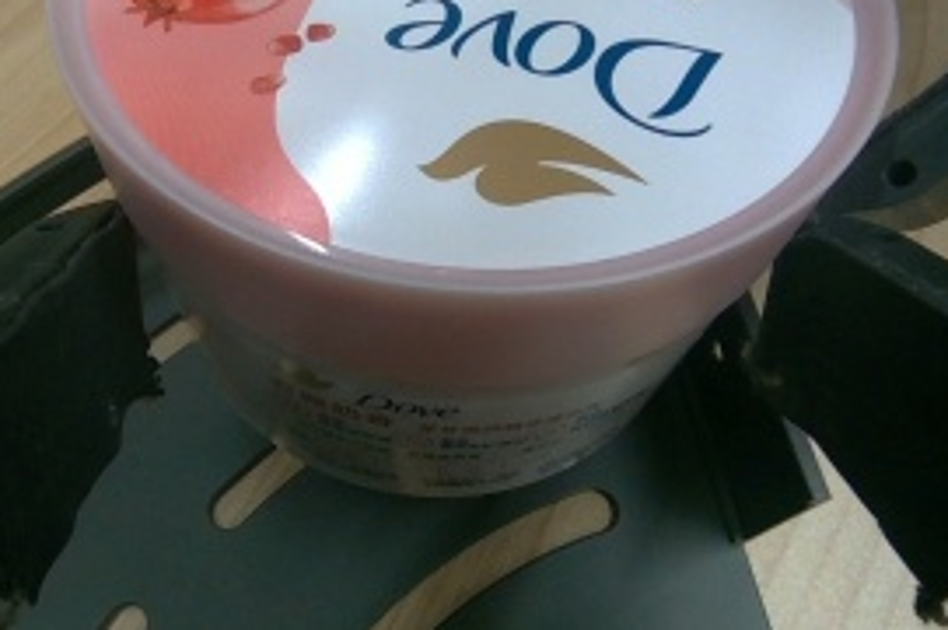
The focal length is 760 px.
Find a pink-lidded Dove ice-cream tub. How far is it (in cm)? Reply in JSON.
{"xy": [477, 68], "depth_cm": 6.9}
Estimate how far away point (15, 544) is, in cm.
6.8
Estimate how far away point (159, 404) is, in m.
0.169
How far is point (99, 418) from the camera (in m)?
0.083
